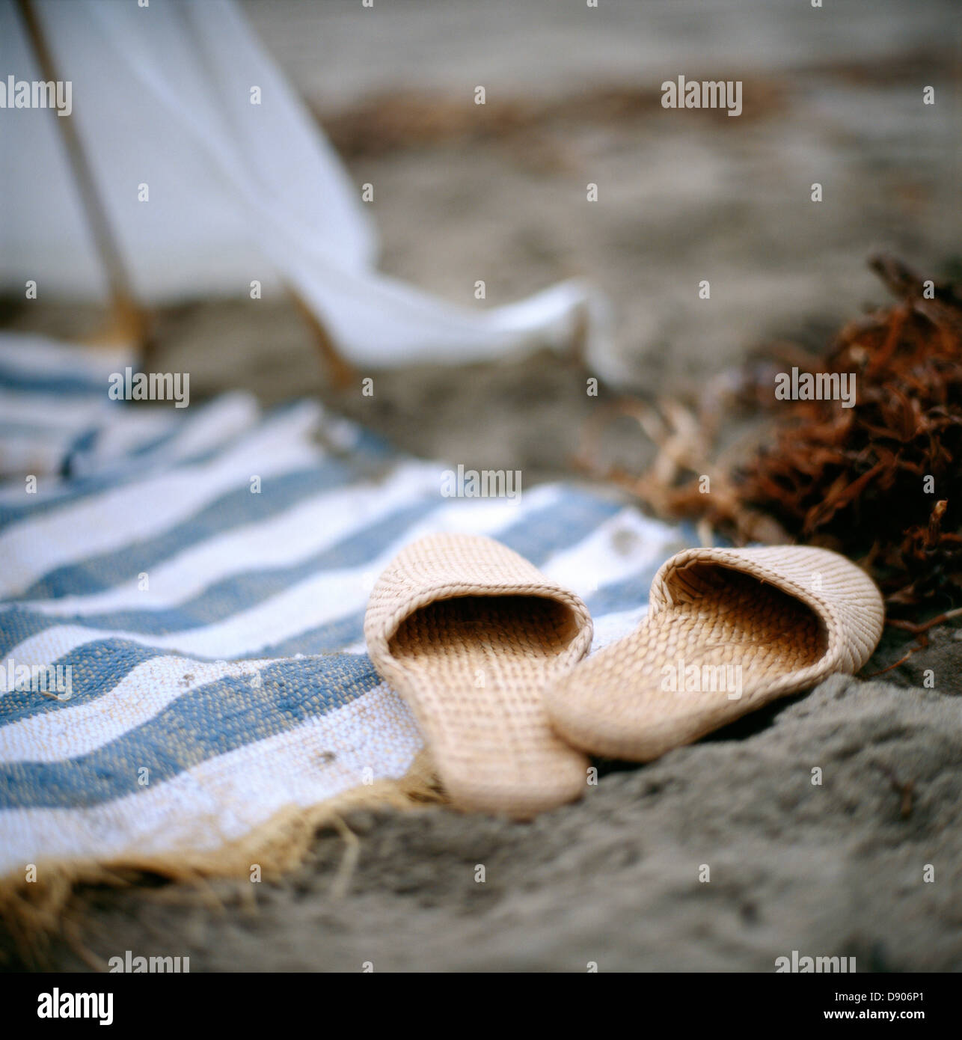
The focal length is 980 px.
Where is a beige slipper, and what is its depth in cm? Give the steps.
Pixel: (719, 646)
Edges: (553, 724), (868, 577)
Size in the image = √((868 − 553)² + (724 − 577)²) = 348 px
True size ≈ 23.2 cm
Distance = focal length × true size ÷ size in the image = 980 × 23.2 ÷ 348 = 65.3 cm
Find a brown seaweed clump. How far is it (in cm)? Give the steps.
Pixel: (880, 450)
Edges: (889, 605), (902, 265)
Size in the image = √((902 − 889)² + (605 − 265)²) = 340 px
True size ≈ 27.5 cm
Distance = focal length × true size ÷ size in the image = 980 × 27.5 ÷ 340 = 79.3 cm
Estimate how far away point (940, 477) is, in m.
0.740
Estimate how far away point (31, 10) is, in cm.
106.8
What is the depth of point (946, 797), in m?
0.563
